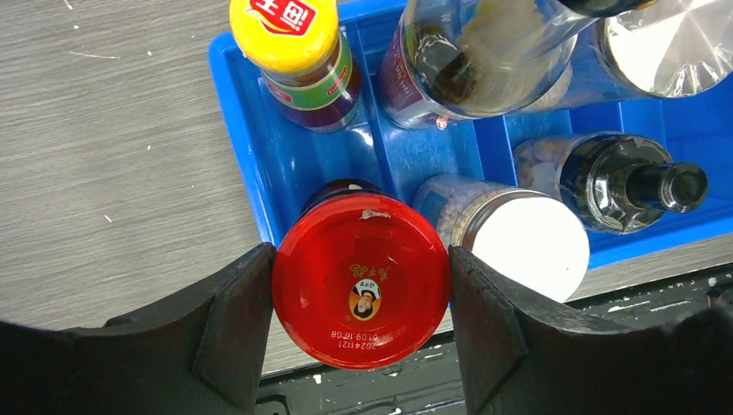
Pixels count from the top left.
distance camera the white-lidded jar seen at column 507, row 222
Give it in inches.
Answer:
about 6.6 inches
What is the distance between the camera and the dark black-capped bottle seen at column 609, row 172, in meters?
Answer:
about 0.207 meters
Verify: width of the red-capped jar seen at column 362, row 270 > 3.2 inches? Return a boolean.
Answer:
false
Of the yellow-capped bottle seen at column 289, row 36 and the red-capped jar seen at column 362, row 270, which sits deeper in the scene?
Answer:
the red-capped jar
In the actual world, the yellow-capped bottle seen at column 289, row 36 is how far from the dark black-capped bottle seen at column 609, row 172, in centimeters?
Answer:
about 18.8 centimeters
